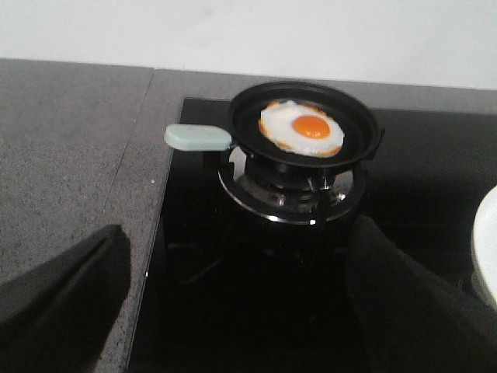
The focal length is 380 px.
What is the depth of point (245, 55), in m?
0.646
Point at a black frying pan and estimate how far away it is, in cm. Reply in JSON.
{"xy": [249, 117], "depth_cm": 42.7}
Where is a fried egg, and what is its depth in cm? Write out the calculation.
Position in the image: (302, 128)
Edge pixels: (260, 118), (343, 140)
Apparent size = sqrt((343 - 260)^2 + (140 - 118)^2) = 86 px
True size: about 9.3 cm
Depth = focal length * true size / apparent size = 380 * 9.3 / 86 = 41.1 cm
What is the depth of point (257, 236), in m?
0.388
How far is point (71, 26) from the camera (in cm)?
60.7
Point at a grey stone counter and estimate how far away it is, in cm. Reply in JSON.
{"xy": [71, 155], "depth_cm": 46.6}
